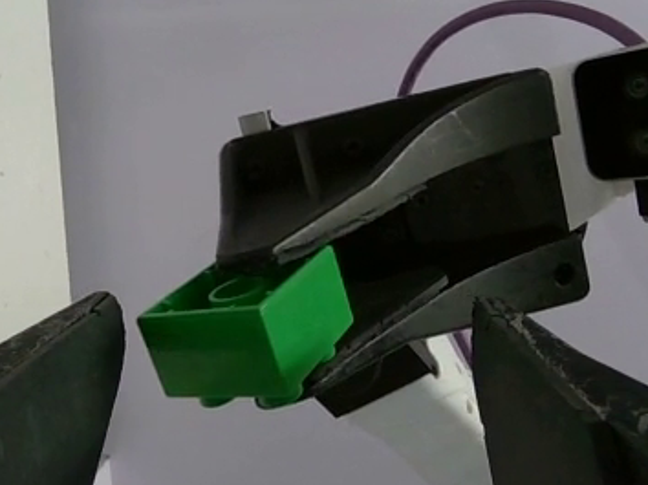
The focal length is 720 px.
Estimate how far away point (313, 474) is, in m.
0.842
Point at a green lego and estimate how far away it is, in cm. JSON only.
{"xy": [229, 337], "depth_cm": 13.9}
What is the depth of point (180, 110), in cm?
80.6
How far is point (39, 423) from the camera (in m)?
0.106
